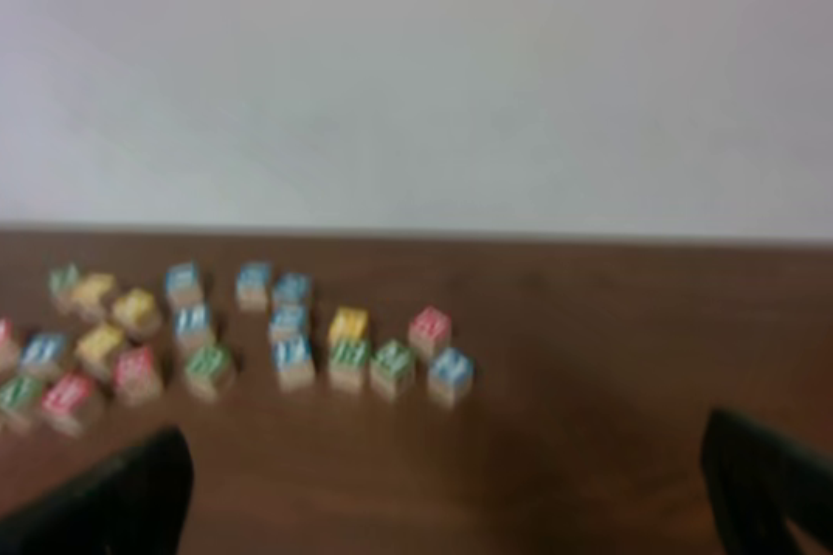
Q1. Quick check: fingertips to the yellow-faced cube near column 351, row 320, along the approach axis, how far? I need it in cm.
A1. 34.4 centimetres.

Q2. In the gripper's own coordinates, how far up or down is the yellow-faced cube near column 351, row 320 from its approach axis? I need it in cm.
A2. Down 16.4 centimetres.

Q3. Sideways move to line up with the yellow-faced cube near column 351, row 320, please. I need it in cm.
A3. Left 8.1 centimetres.

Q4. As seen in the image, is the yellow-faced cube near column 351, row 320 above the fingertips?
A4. Yes.

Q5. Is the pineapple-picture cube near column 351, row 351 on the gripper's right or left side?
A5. Left.

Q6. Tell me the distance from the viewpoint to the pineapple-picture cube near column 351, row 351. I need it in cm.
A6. 44.9 centimetres.

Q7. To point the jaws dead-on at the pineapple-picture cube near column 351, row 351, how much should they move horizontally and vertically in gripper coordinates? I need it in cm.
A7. Left 7.6 centimetres and down 17.6 centimetres.

